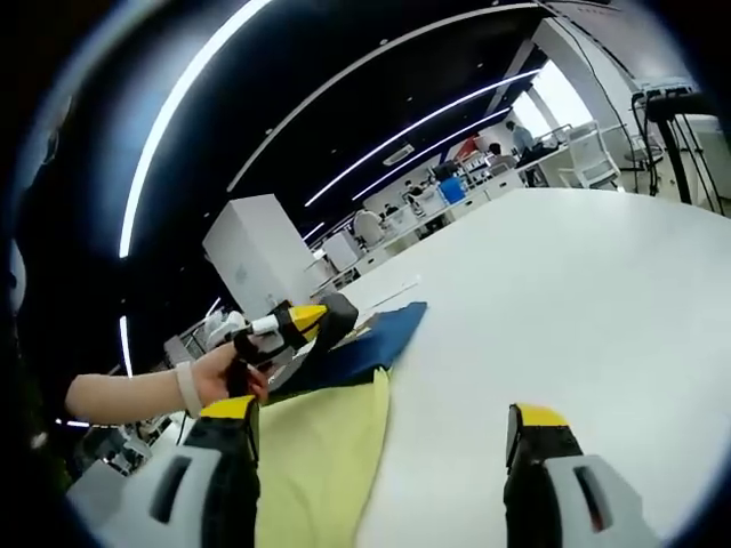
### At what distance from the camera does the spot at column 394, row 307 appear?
It's roughly 44.7 cm from the lens.

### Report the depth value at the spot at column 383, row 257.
About 248.0 cm from the camera.

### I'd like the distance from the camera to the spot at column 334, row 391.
27.8 cm from the camera.

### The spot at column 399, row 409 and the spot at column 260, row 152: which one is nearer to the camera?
That's the spot at column 399, row 409.

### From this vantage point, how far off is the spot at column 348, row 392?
Depth: 25.4 cm.

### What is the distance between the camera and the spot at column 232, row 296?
305.2 cm.

